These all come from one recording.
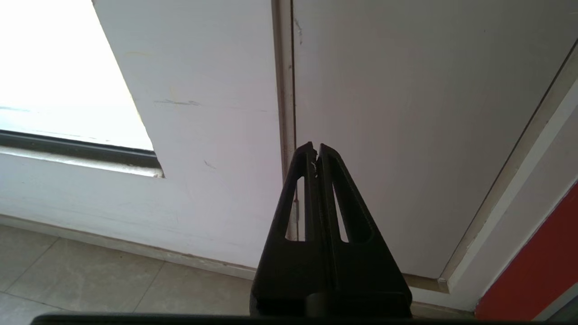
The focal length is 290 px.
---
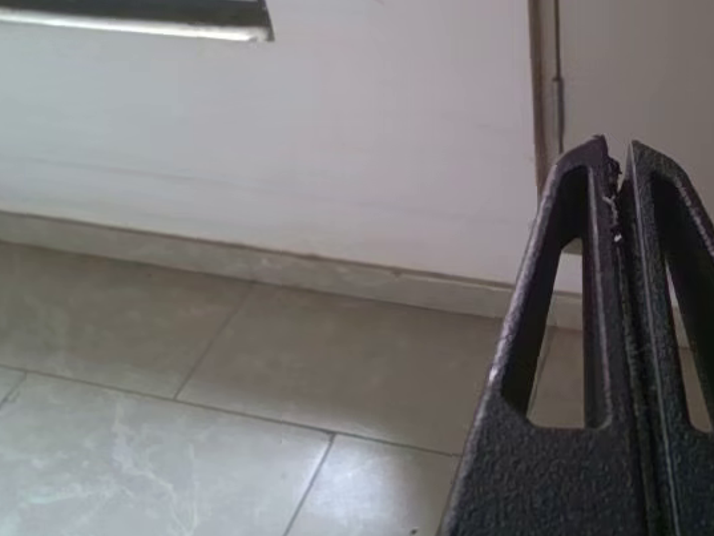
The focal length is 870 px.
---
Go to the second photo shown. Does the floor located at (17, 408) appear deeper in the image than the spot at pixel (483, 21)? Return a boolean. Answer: True
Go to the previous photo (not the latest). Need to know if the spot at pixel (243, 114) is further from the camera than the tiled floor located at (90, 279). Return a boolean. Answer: False
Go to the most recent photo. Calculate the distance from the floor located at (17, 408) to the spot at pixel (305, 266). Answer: 52.3 centimetres.
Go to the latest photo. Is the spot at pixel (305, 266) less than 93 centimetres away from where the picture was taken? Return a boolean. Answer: False
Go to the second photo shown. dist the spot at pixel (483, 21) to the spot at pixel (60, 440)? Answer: 96.7 centimetres.
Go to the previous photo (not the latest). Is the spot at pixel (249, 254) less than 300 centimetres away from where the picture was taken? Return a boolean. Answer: True
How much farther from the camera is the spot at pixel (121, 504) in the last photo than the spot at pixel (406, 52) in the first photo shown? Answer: 88.0 centimetres.
